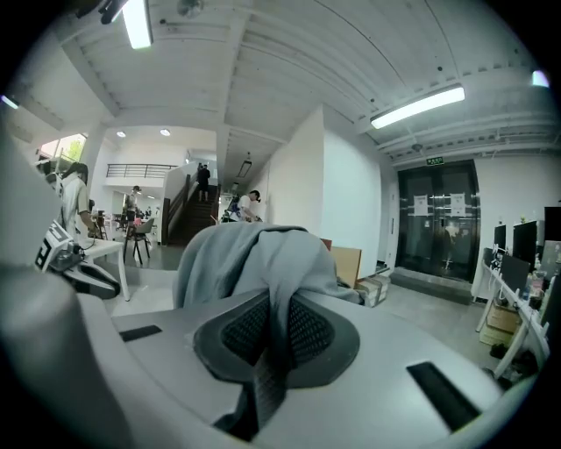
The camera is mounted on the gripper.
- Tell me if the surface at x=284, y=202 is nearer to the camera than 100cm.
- nope
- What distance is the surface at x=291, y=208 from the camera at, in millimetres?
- From the lens, the surface at x=291, y=208 is about 2159mm away.
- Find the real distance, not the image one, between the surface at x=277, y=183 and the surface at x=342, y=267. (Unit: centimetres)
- The surface at x=342, y=267 lies at a distance from the surface at x=277, y=183 of about 206.9cm.
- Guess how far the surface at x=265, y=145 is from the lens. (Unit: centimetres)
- Looking through the camera, the surface at x=265, y=145 is about 283.4cm away.
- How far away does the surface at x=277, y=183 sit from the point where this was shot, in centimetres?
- The camera is separated from the surface at x=277, y=183 by 276.7cm.
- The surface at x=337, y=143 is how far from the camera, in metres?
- Measured from the camera, the surface at x=337, y=143 is 1.583m away.
